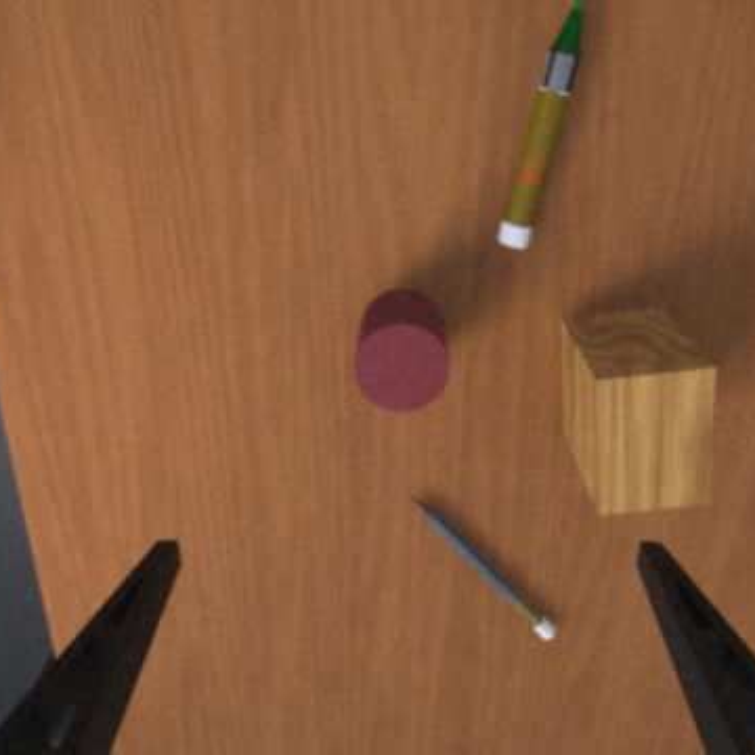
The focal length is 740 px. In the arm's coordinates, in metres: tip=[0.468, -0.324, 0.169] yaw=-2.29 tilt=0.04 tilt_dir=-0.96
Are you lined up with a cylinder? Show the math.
Cylinder: at (401, 351)
Going straight down, the gripper lands at: (406, 352)
Offset right in the image ≈ -0.001 m
Offset up in the image ≈ 0.000 m
Image right, in the arm's axes = (cos(yaw), sin(yaw)) = (cos(-2.29), sin(-2.29)) = (-0.659, -0.752)
Image up, in the arm's axes = (-sin(yaw), cos(yaw)) = (0.752, -0.659)
Move = offset right · image right + offset up · image up = -0.001 · (-0.659, -0.752) + 0.000 · (0.752, -0.659) = (0.001, 0.001) m
New position = tip + move = (0.468, -0.324) + (0.001, 0.001) = (0.469, -0.323) m
Length of the move = √(0.001² + 0.001²) = 0.001 m
Lined up (within 0.02 m)? 0.001 < 0.02, so yes
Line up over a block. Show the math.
Block: at (638, 410)
Going straight down, the gripper lands at: (406, 352)
Offset right in the image ≈ 0.082 m
Offset up in the image ≈ -0.013 m
Image right, in the arm's axes = (cos(yaw), sin(yaw)) = (cos(-2.29), sin(-2.29)) = (-0.659, -0.752)
Image up, in the arm's axes = (-sin(yaw), cos(yaw)) = (0.752, -0.659)
Move = offset right · image right + offset up · image up = 0.082 · (-0.659, -0.752) + (-0.013) · (0.752, -0.659) = (-0.064, -0.053) m
New position = tip + move = (0.468, -0.324) + (-0.064, -0.053) = (0.404, -0.377) m
Length of the move = √((-0.064)² + (-0.053)²) = 0.083 m
Lined up before the move (within 0.02 m)? 0.083 ≥ 0.02, so no
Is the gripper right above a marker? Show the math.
Marker: at (544, 131)
Going straight down, the gripper lands at: (406, 352)
Offset right in the image ≈ 0.051 m
Offset up in the image ≈ 0.075 m
Image right, in the arm's axes = (cos(yaw), sin(yaw)) = (cos(-2.29), sin(-2.29)) = (-0.659, -0.752)
Image up, in the arm's axes = (-sin(yaw), cos(yaw)) = (0.752, -0.659)
Move = offset right · image right + offset up · image up = 0.051 · (-0.659, -0.752) + 0.075 · (0.752, -0.659) = (0.023, -0.088) m
New position = tip + move = (0.468, -0.324) + (0.023, -0.088) = (0.491, -0.412) m
Length of the move = √(0.023² + (-0.088)²) = 0.091 m
Lined up (within 0.02 m)? 0.091 ≥ 0.02, so no
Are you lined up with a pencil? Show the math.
Pencil: at (485, 569)
Going straight down, the gripper lands at: (406, 352)
Offset right in the image ≈ 0.039 m
Offset up in the image ≈ -0.128 m
Image right, in the arm's axes = (cos(yaw), sin(yaw)) = (cos(-2.29), sin(-2.29)) = (-0.659, -0.752)
Image up, in the arm's axes = (-sin(yaw), cos(yaw)) = (0.752, -0.659)
Move = offset right · image right + offset up · image up = 0.039 · (-0.659, -0.752) + (-0.128) · (0.752, -0.659) = (-0.122, 0.055) m
New position = tip + move = (0.468, -0.324) + (-0.122, 0.055) = (0.346, -0.269) m
Length of the move = √((-0.122)² + 0.055²) = 0.134 m
Lined up (within 0.02 m)? 0.134 ≥ 0.02, so no
